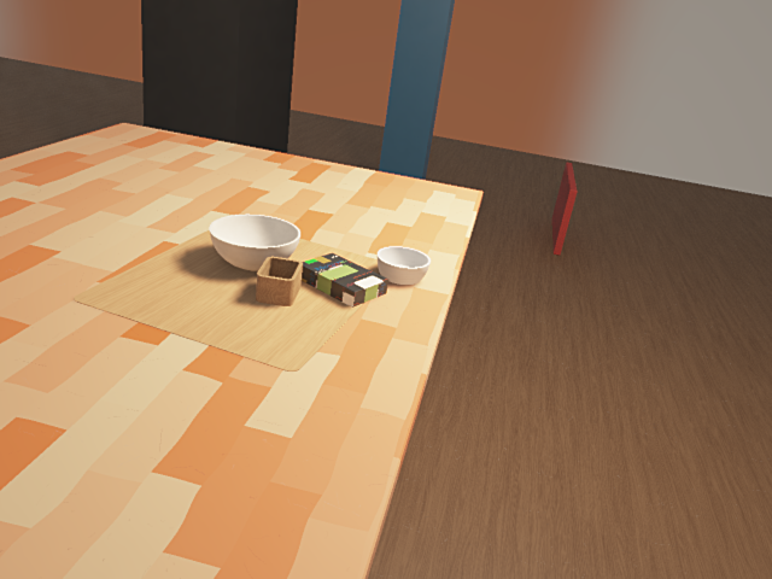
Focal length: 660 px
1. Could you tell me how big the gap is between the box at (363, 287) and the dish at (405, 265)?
1.2 inches.
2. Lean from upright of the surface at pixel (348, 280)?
89 degrees.
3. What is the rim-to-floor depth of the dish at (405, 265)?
1.1 inches.
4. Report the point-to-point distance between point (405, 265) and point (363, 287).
6.6 inches.
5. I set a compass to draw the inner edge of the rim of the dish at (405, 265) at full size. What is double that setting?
3.2 inches.
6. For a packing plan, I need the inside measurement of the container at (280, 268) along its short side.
1.8 inches.
